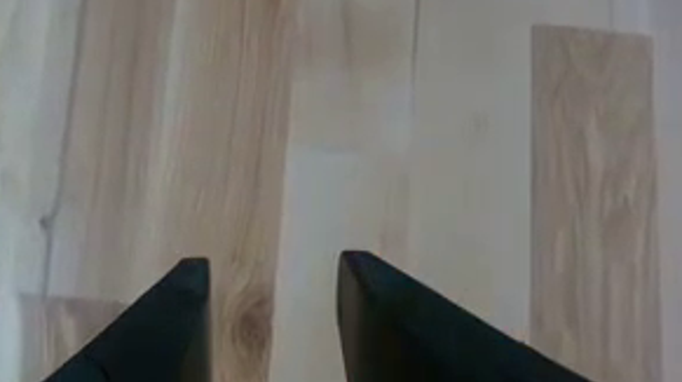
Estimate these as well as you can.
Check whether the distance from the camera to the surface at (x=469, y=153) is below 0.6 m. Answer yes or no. yes
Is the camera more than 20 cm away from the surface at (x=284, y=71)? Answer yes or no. yes
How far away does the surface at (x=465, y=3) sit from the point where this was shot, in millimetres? 289 mm
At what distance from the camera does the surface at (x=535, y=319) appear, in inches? 10.8 in
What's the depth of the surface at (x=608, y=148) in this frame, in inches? 11.5 in
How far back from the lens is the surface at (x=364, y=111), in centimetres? 27.3 cm
